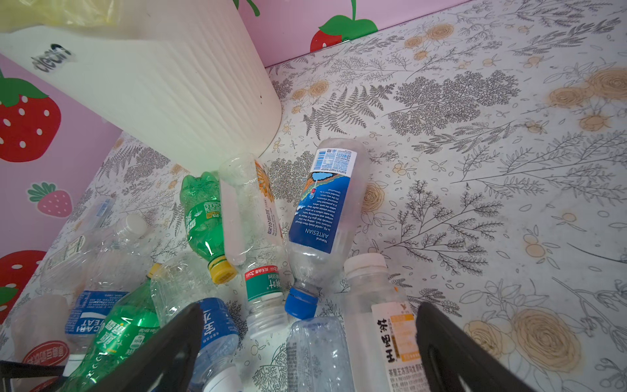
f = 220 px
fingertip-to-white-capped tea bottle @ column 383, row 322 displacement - 6 centimeters right, 7 centimeters down, 4 centimeters forward
